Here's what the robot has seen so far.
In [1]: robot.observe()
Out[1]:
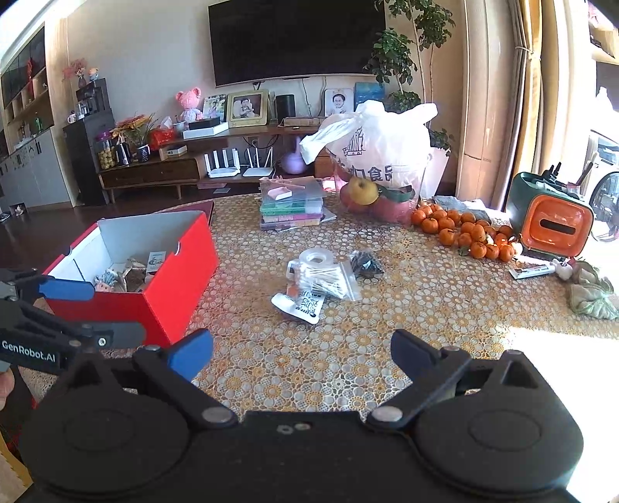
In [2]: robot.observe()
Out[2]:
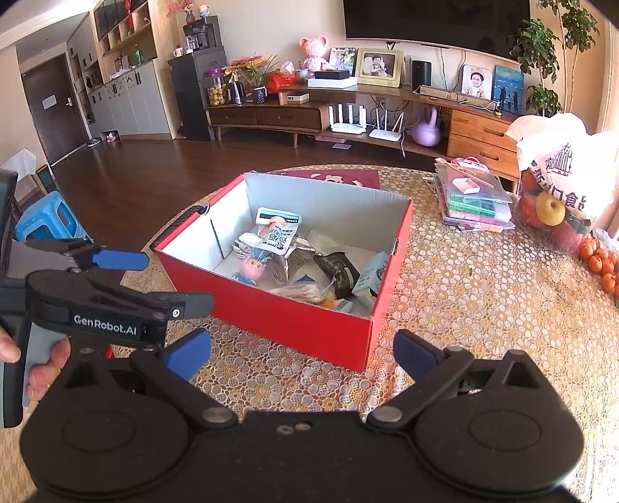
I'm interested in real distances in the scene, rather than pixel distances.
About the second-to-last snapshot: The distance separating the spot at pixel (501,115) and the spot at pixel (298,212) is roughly 55 inches.
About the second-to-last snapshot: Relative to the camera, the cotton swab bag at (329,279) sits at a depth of 17 inches.
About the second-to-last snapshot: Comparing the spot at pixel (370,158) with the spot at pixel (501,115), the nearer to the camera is the spot at pixel (370,158).
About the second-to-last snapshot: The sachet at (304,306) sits 16 inches from the camera.
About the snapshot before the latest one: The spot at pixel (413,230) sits 23 inches from the camera.
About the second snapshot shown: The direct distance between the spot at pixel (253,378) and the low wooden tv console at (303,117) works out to 74 inches.
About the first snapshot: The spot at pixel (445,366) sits 3 inches from the camera.
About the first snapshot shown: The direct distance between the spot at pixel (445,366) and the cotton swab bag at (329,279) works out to 14 inches.
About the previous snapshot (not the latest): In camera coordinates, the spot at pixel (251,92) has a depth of 71 inches.
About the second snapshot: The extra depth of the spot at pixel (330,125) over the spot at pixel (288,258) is 56 inches.
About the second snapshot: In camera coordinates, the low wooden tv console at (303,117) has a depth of 71 inches.
